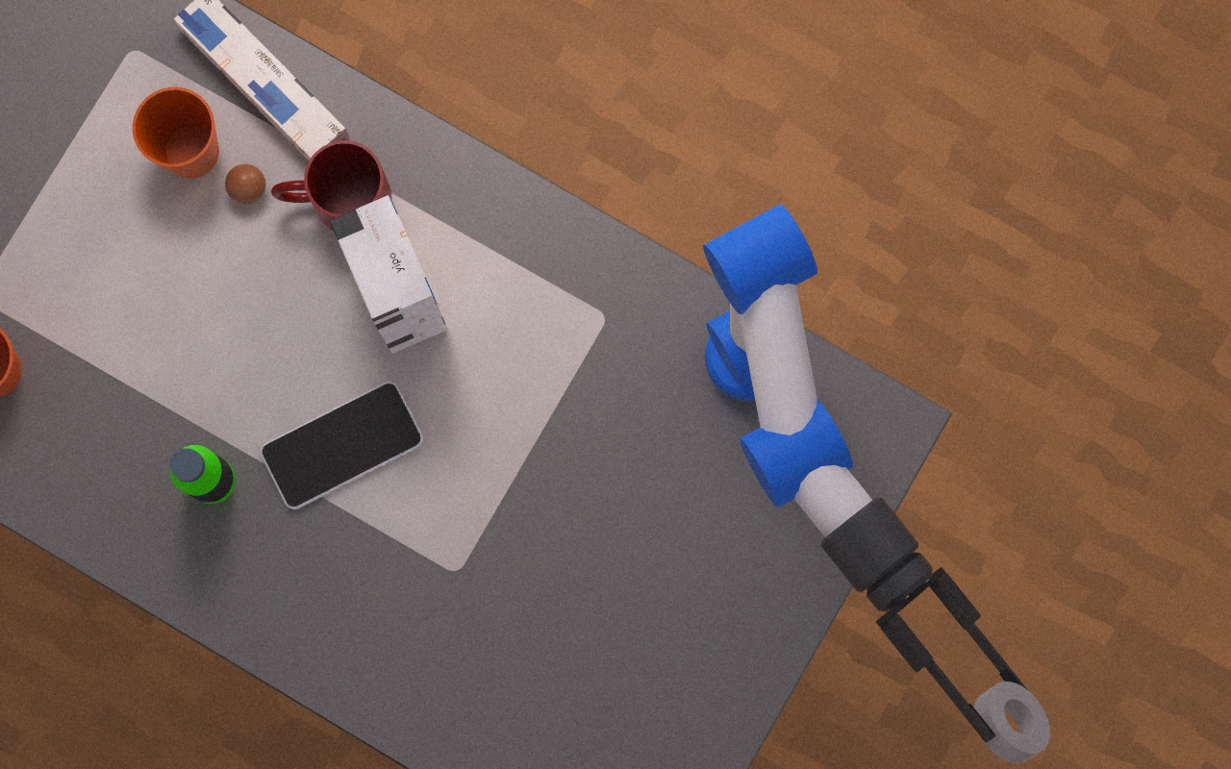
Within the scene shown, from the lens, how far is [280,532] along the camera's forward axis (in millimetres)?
2214

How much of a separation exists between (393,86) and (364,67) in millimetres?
46

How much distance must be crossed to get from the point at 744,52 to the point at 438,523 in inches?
38.68

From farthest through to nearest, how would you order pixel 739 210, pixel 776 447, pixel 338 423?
pixel 739 210, pixel 338 423, pixel 776 447

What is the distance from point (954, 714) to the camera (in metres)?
2.819

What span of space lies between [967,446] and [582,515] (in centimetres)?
80.8

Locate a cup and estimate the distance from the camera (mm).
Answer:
[177, 132], 2269 mm

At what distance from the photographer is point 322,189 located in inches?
88.97

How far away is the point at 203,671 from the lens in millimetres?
2827

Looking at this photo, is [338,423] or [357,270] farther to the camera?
[338,423]

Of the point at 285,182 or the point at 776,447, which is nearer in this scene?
the point at 776,447

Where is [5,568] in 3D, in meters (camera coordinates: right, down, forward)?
(-0.760, 0.229, 2.846)

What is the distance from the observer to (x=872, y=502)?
1.868 meters

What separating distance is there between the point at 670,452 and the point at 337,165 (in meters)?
0.434

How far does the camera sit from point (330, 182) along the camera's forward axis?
2.261 metres

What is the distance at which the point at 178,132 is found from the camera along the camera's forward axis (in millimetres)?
2269

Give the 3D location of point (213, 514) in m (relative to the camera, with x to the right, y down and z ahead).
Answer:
(-0.389, 0.126, 2.216)

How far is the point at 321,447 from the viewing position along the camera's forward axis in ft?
7.274
